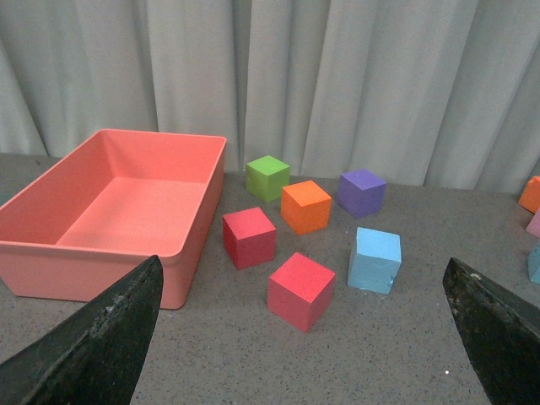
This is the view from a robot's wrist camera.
**Is the block located at (300, 286) too wide to fit between the fingers when they open to 20 cm?
1) No 2) Yes**
1)

**Is the block located at (300, 286) supposed to come closer to the camera or go farther from the camera to get to the purple cube located at (360, 190)?
1) closer 2) farther**
2)

**Which direction must the purple cube located at (360, 190) be moved, horizontally, to be centred in the photograph?
1) right 2) left**
2)

